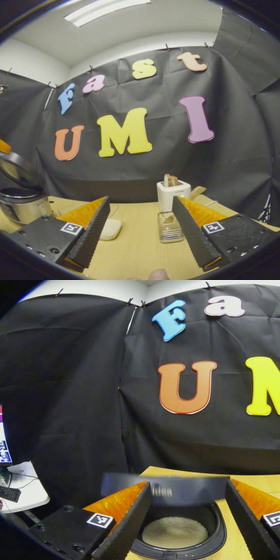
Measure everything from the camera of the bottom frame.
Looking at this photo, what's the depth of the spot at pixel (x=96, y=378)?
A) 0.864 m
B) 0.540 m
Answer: A) 0.864 m
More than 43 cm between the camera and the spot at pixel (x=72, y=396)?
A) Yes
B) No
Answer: A) Yes
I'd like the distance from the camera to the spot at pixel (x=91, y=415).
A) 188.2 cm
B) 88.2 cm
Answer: B) 88.2 cm
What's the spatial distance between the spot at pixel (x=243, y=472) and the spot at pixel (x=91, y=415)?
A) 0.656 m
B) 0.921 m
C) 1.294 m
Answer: B) 0.921 m
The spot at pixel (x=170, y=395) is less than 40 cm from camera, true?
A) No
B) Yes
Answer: A) No
